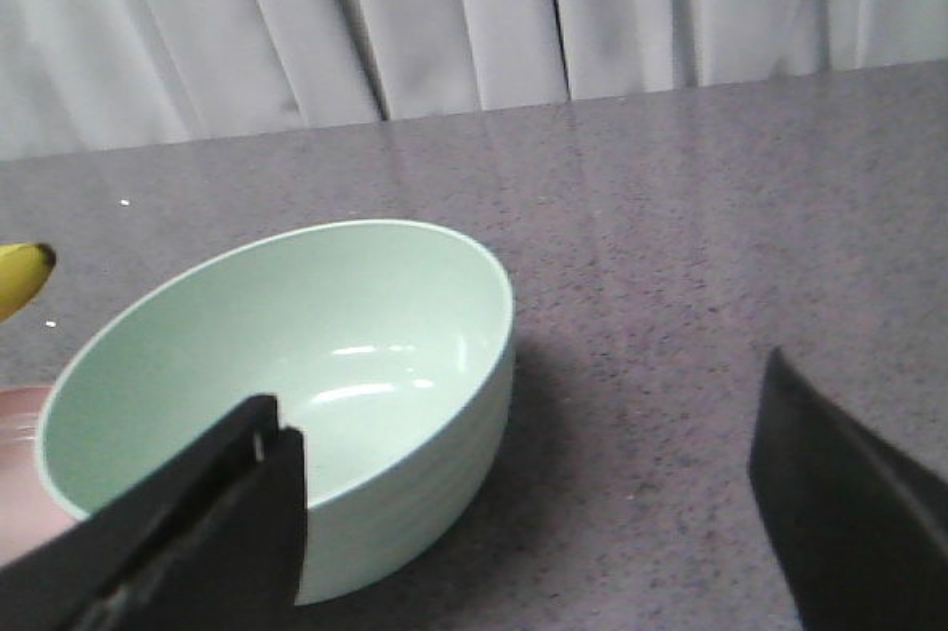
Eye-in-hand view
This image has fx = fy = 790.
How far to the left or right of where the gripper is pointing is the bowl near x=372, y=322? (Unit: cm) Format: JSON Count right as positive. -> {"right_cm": -7.8}
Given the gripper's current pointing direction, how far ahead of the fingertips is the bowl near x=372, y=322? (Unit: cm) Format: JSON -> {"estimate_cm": 28.1}
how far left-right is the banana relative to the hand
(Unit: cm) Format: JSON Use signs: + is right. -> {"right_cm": -24.4}
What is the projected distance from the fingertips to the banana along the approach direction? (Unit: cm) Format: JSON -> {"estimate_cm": 26.4}
